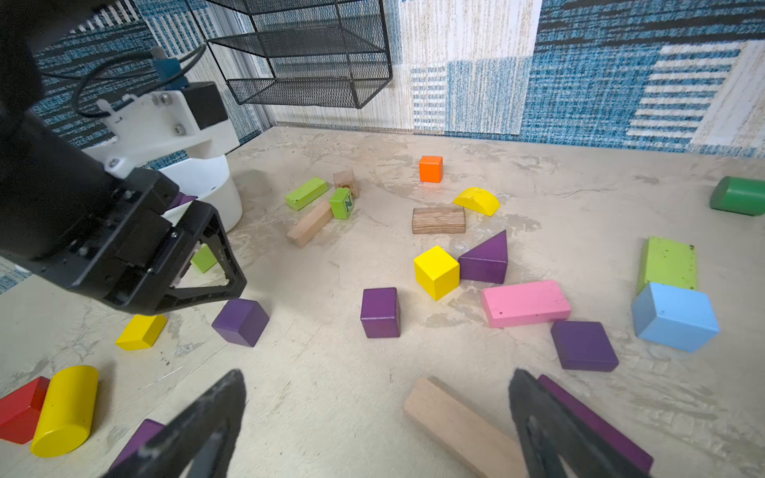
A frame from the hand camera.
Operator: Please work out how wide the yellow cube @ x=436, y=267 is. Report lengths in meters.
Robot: Approximately 0.038 m.
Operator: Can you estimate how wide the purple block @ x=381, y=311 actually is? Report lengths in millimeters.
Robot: Approximately 32 mm.
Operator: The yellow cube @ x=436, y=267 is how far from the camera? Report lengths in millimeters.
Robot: Approximately 242 mm.
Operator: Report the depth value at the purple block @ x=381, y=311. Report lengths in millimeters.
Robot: Approximately 221 mm.
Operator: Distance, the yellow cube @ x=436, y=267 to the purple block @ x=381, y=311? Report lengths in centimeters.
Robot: Approximately 6.3 cm.
